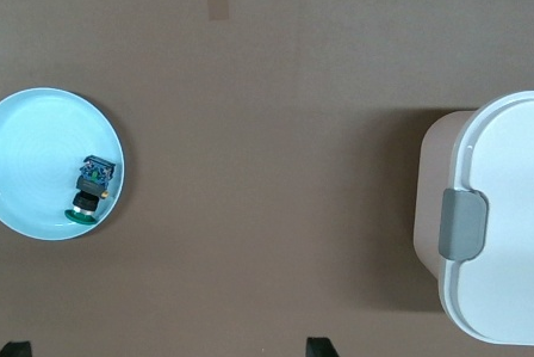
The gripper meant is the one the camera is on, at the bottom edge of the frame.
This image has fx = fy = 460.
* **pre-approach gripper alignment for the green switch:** left by 4.7 inches, up by 0.3 inches
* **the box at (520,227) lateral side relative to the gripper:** right
